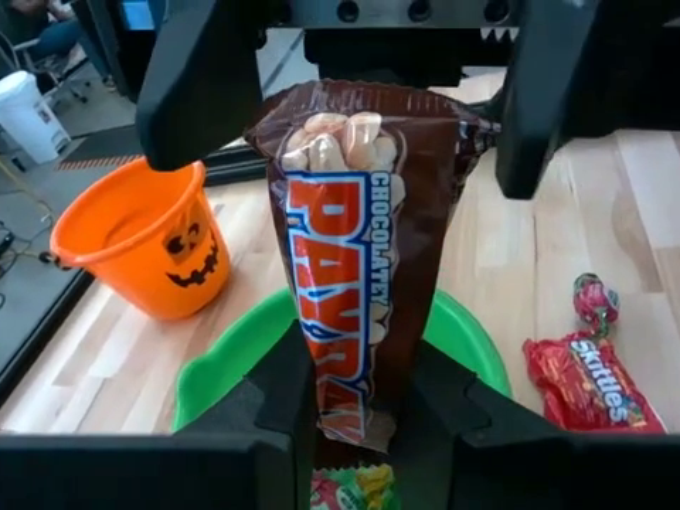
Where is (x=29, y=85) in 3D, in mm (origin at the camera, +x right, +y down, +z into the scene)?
(-2397, -1306, 3333)

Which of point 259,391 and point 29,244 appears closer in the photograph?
point 259,391

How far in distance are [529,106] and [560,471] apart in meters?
0.052

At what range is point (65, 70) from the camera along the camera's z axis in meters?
4.625

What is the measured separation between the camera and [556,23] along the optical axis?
0.271ft

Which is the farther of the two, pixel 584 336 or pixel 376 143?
pixel 584 336

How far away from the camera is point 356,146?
6.9 centimetres

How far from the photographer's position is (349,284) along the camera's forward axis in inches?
2.95

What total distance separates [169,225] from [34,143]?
12.928 feet

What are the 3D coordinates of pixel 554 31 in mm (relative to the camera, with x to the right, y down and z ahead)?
(36, -38, 81)

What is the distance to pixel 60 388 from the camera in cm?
46.8

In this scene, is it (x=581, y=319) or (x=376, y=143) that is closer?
(x=376, y=143)

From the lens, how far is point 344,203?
0.070m

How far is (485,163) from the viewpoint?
524 millimetres

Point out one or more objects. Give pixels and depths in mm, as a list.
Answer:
- brown candy bar [344,241]: 72 mm

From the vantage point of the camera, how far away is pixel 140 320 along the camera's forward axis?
50.8 centimetres

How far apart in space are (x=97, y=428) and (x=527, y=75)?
471 millimetres

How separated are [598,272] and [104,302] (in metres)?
0.534
